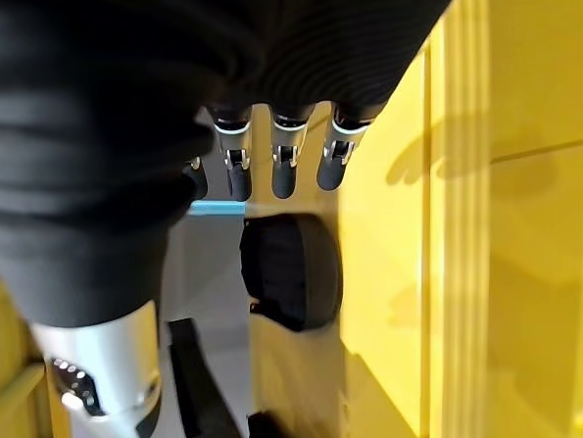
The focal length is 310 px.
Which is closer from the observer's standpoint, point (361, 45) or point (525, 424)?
point (361, 45)

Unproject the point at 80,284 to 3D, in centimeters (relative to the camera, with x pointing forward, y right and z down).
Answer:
(5.8, -4.2, 1.3)

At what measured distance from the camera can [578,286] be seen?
24.0 cm

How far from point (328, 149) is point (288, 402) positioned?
0.526m

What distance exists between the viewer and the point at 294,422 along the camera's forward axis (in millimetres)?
508

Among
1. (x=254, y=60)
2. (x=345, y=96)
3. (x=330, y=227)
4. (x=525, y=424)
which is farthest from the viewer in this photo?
(x=330, y=227)

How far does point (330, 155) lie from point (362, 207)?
20.4 cm

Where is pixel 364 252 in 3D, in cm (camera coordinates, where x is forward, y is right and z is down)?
(34.3, 7.9, 3.7)

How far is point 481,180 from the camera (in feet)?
0.894

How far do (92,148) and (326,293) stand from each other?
35.2 centimetres

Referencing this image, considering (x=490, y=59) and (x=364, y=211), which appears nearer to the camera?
(x=490, y=59)

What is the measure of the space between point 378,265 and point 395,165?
10.0 centimetres

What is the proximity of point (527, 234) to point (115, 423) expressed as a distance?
30.5 centimetres

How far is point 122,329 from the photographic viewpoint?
0.217 ft

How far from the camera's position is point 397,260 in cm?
29.9

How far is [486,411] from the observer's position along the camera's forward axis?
0.271 m

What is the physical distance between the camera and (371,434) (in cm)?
33.3

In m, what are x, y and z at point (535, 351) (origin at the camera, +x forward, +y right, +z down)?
(0.258, 0.197, 0.108)

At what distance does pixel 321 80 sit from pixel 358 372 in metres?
0.353

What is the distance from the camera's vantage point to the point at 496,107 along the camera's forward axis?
279 mm

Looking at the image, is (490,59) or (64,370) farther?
(490,59)

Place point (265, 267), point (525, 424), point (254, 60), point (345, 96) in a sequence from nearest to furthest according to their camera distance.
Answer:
point (254, 60)
point (345, 96)
point (525, 424)
point (265, 267)

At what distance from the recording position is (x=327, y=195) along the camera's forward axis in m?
0.407
